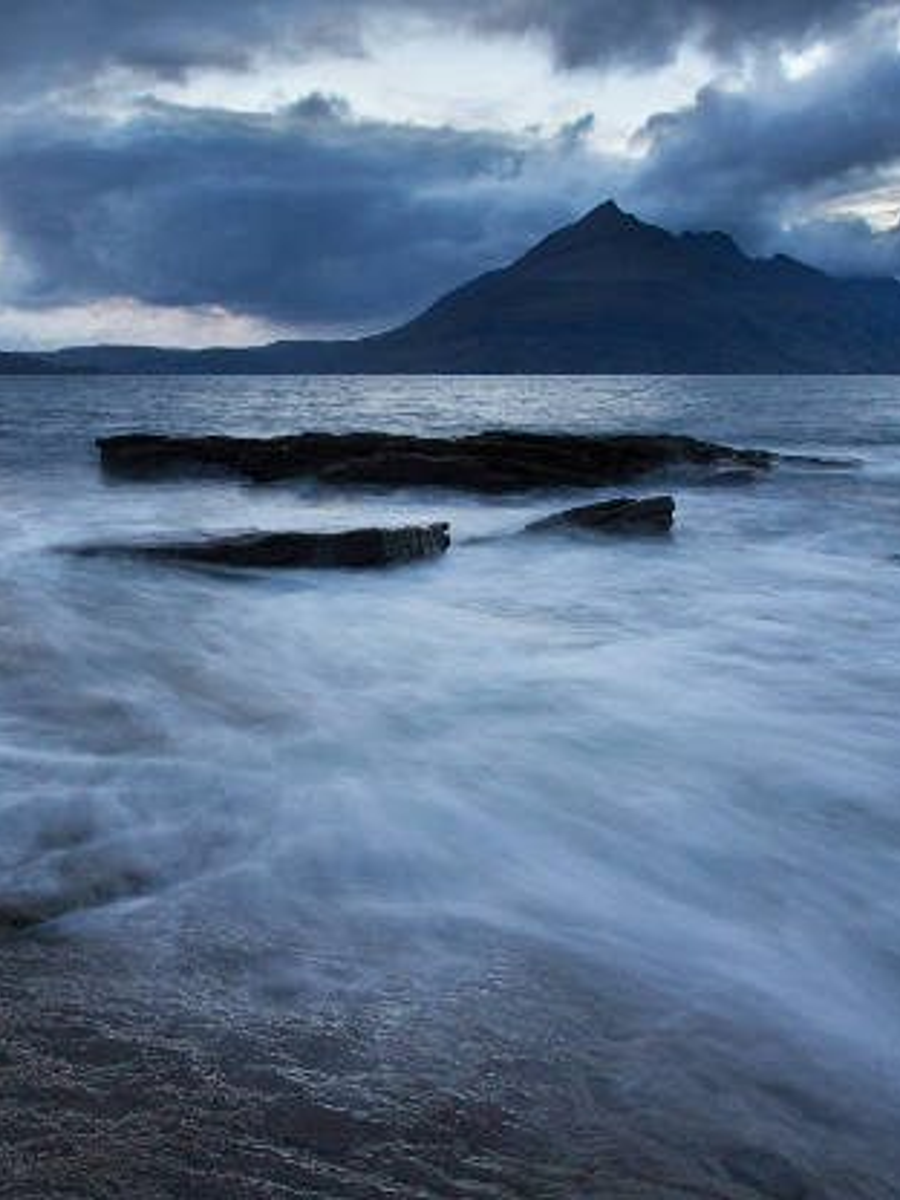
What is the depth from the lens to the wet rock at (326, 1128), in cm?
221.7
